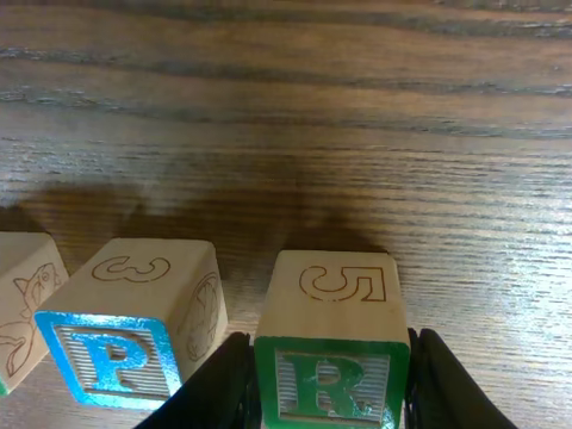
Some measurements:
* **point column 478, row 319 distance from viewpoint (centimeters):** 10.3
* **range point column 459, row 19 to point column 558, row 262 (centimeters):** 6.3
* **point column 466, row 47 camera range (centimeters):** 7.4
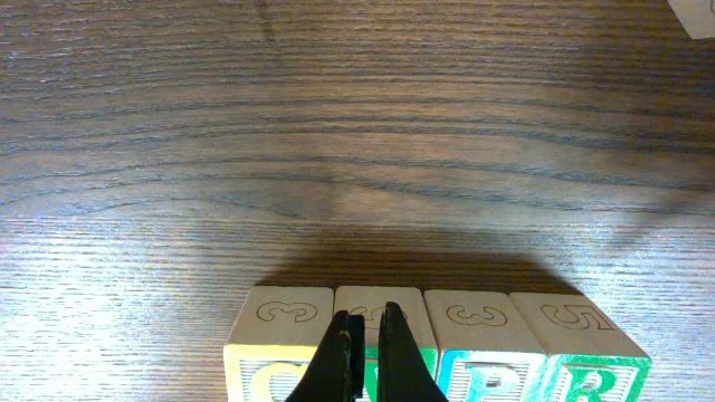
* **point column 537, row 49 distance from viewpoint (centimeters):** 10.7
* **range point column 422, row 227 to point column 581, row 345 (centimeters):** 5.7
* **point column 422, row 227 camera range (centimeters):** 12.2
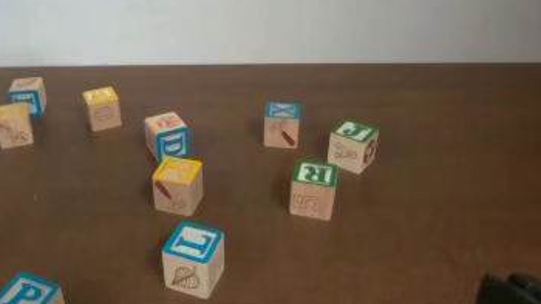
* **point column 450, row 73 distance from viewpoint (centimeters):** 63.9
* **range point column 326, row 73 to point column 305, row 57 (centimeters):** 4.3
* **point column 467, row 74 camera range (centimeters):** 63.6
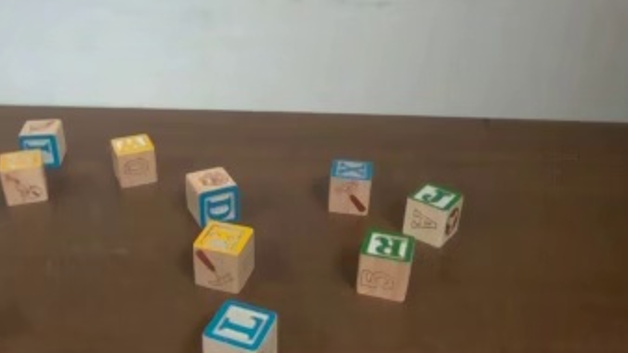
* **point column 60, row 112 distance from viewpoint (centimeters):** 62.3
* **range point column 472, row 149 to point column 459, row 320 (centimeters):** 25.3
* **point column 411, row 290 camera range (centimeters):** 39.1
